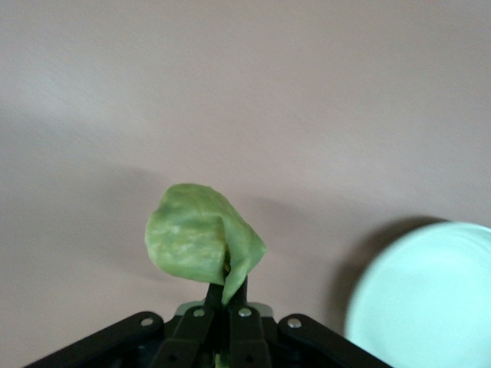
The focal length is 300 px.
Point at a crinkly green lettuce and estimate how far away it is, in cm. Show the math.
Pixel: (198, 239)
Opposite edges: (156, 210), (251, 269)
Apparent size = sqrt((251 - 156)^2 + (269 - 210)^2) = 112 px
Actual size ≈ 4.9 cm
Distance from the camera = focal length * actual size / apparent size = 300 * 4.9 / 112 = 13.1 cm
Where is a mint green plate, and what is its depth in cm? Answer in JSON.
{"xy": [420, 307], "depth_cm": 28.0}
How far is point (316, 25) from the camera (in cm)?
25.6
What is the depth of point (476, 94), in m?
0.274
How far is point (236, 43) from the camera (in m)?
0.251
